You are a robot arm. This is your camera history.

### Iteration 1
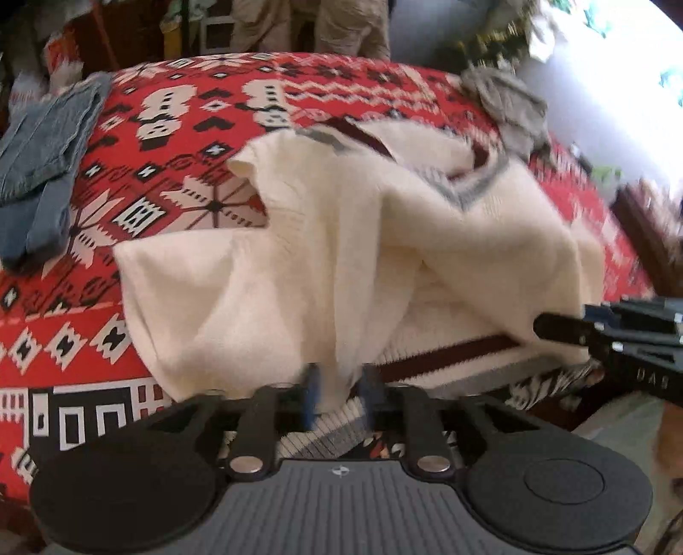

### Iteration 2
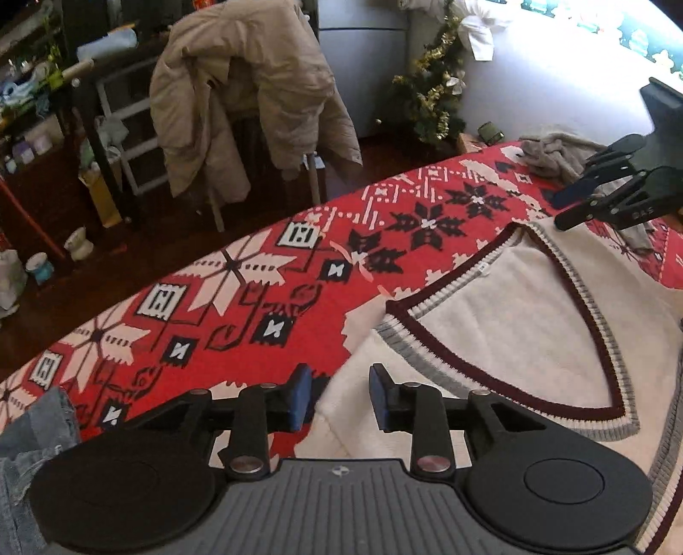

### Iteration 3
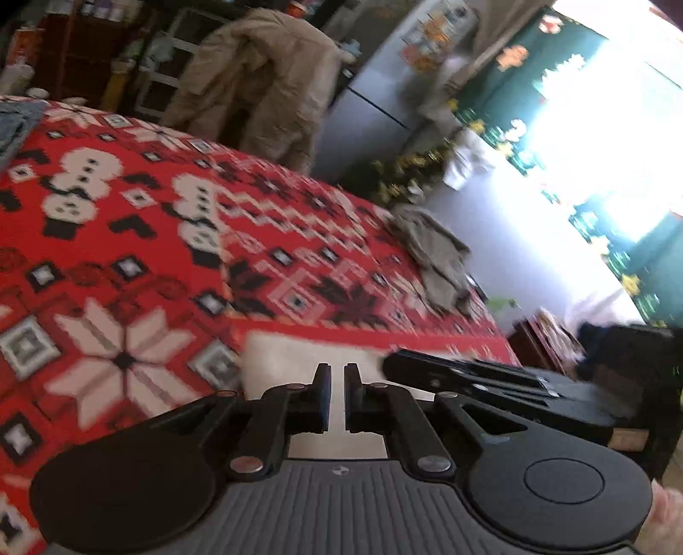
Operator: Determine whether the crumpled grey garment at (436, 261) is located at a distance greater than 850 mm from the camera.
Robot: no
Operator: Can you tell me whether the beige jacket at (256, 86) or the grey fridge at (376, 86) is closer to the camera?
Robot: the beige jacket
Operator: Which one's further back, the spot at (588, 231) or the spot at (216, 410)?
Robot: the spot at (588, 231)
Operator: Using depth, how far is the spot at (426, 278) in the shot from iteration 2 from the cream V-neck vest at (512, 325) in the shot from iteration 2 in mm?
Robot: 74 mm
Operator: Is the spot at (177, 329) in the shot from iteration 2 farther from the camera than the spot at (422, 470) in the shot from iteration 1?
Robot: yes
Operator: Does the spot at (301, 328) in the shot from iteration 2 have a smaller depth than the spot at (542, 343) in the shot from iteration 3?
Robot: yes
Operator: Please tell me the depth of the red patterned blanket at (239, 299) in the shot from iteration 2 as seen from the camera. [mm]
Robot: 224 mm
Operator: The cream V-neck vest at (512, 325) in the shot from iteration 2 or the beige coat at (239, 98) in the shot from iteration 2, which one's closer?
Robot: the cream V-neck vest
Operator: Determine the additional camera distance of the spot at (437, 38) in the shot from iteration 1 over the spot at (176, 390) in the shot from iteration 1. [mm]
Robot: 1030 mm
